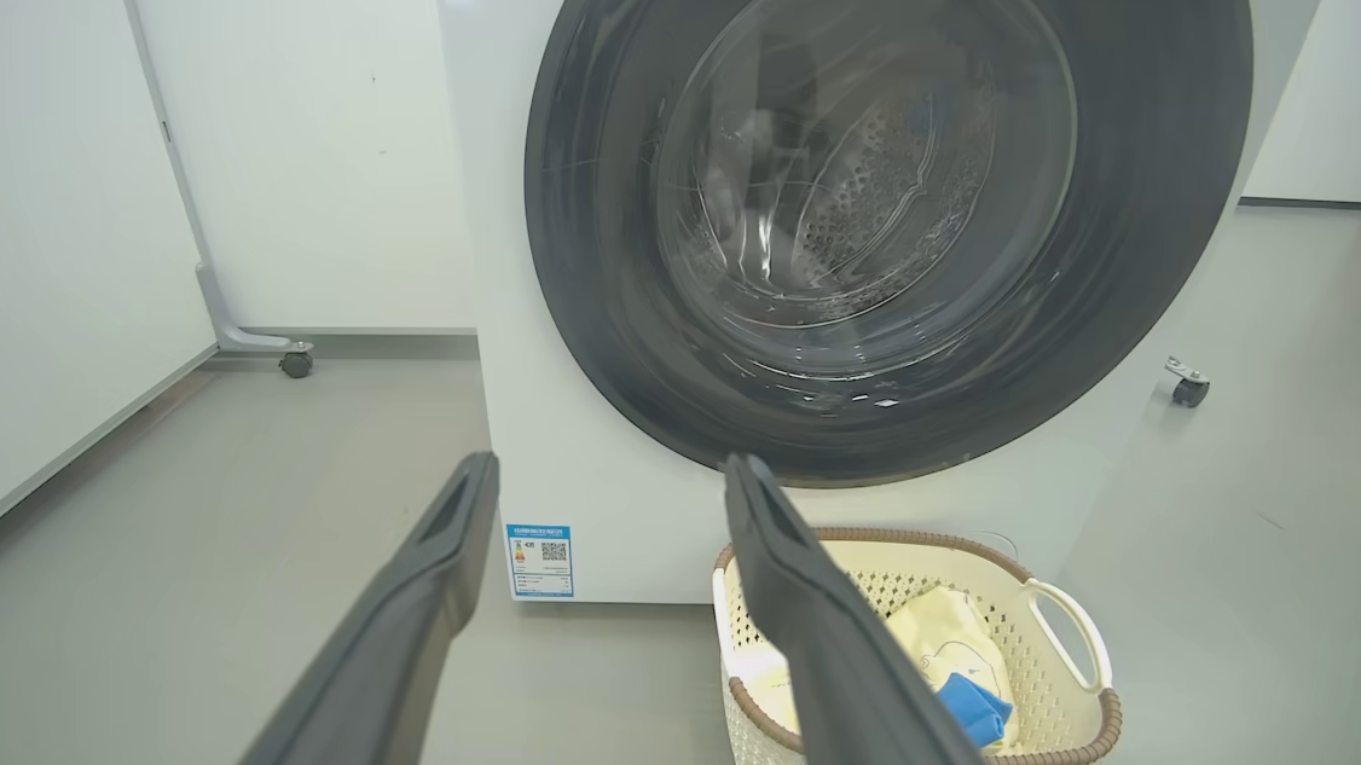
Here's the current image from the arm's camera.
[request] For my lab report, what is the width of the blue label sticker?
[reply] Roughly 0.065 m.
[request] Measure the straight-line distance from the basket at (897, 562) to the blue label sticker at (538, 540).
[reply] Straight line: 0.358 m.
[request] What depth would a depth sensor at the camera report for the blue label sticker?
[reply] It's roughly 0.605 m from the lens.
